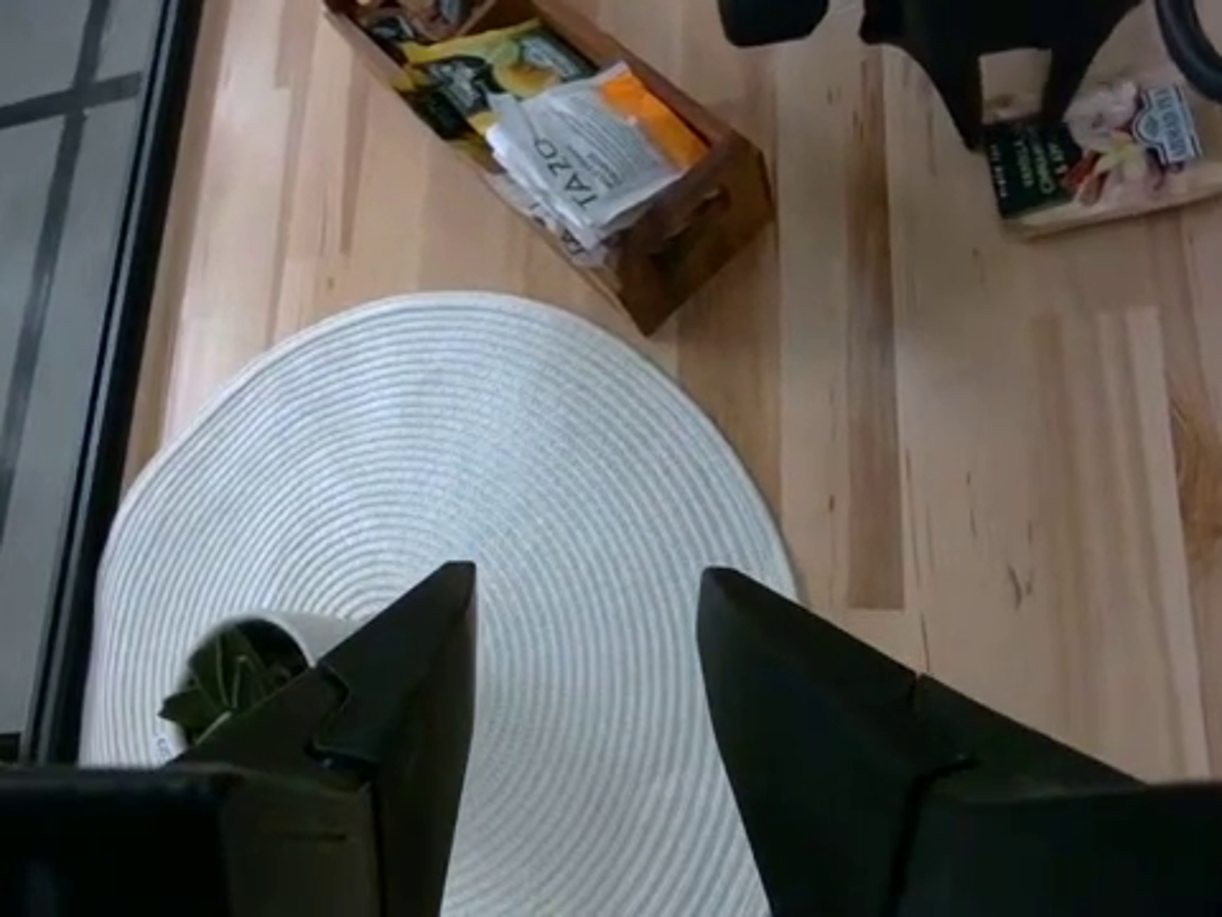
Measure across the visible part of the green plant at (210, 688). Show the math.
Real span ~ 5.5 cm
Opposite edges: (170, 720), (284, 633)
Apparent span = sqrt((284 - 170)**2 + (720 - 633)**2) = 143 px
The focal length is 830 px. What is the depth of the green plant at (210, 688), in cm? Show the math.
Depth = focal length * real span / apparent span = 830 * 5.5 / 143 = 31.9 cm
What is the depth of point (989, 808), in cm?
5.2
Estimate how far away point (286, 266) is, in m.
0.460
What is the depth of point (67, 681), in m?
0.439
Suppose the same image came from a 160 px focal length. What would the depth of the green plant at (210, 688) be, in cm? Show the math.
Depth = focal length * real span / apparent span = 160 * 5.5 / 143 = 6.2 cm
